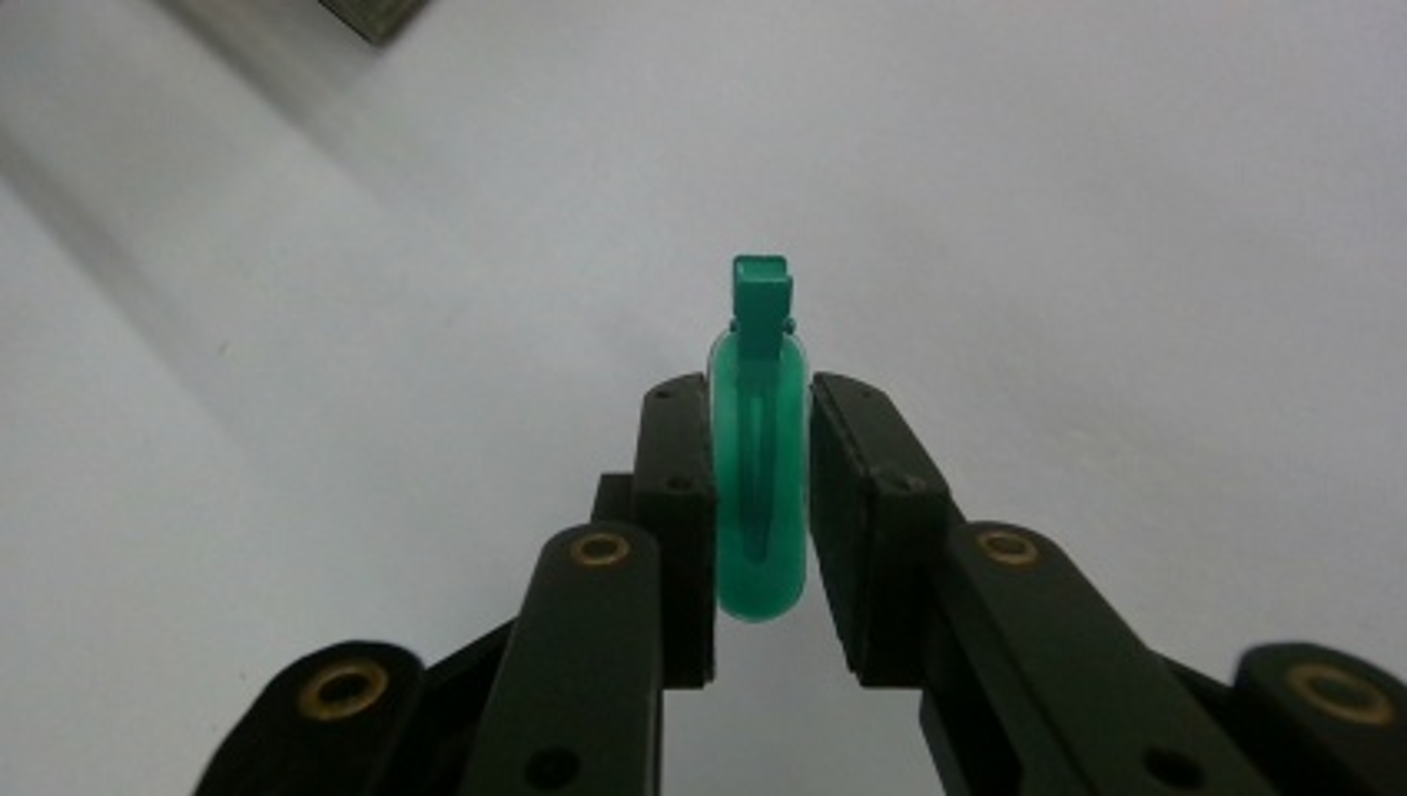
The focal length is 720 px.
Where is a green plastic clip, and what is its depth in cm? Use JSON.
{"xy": [758, 356], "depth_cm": 9.5}
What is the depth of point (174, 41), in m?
0.209
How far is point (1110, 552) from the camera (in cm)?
14.8
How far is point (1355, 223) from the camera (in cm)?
15.0
